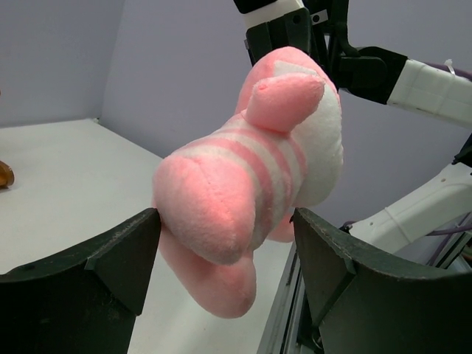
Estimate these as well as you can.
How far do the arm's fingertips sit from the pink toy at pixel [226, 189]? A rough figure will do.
~3 centimetres
